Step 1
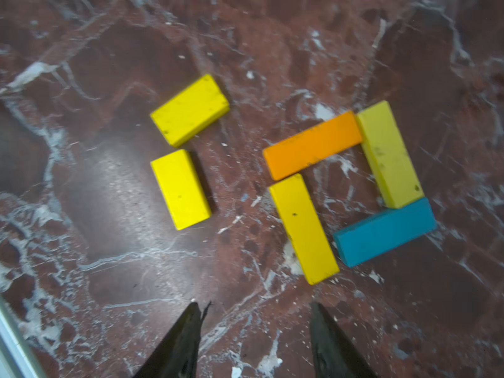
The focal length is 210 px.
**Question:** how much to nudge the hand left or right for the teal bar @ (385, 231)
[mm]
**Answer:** Right: 120 mm

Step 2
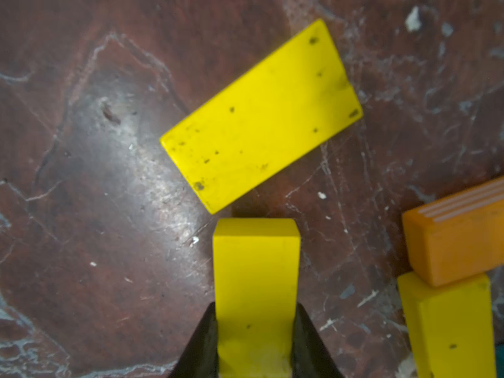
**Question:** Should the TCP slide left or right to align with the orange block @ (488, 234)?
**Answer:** Right

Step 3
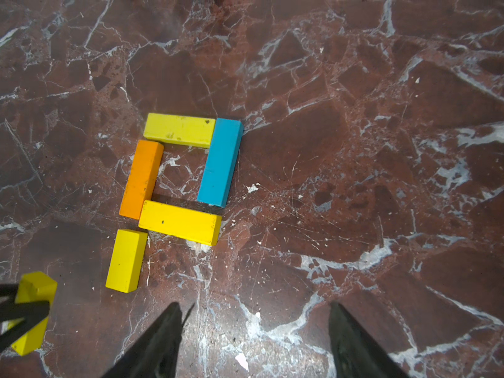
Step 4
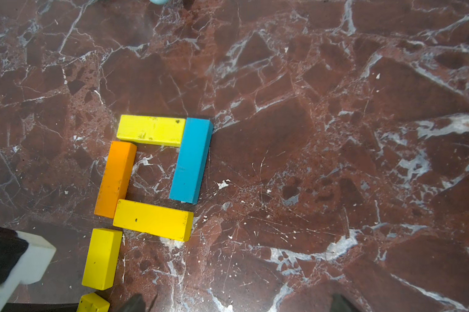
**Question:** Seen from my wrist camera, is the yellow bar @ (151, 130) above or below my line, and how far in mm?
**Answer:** Up: 30 mm

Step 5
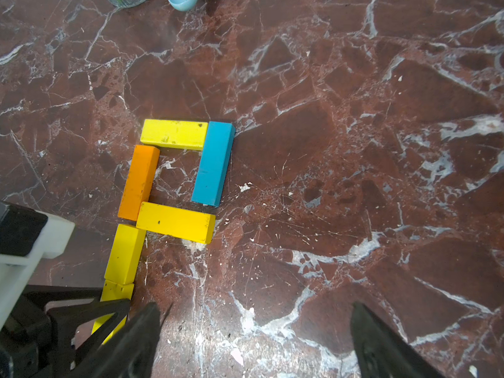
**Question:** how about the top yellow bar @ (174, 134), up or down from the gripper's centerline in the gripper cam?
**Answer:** Up

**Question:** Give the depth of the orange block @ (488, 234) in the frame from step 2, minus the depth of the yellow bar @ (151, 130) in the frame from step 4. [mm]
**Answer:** -168 mm

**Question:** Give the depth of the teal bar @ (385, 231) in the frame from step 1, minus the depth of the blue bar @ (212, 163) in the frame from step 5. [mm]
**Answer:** -46 mm

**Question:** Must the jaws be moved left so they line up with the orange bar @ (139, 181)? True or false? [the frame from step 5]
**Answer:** True

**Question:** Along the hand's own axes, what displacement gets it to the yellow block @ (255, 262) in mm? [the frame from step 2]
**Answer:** Right: 0 mm, up: 33 mm and back: 6 mm

